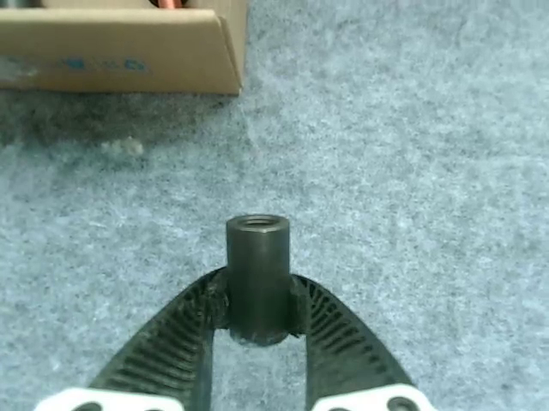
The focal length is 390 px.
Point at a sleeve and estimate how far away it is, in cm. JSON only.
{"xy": [258, 274], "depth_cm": 10.8}
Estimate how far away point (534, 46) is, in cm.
17.4
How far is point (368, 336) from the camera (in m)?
0.09
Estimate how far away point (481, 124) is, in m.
0.17
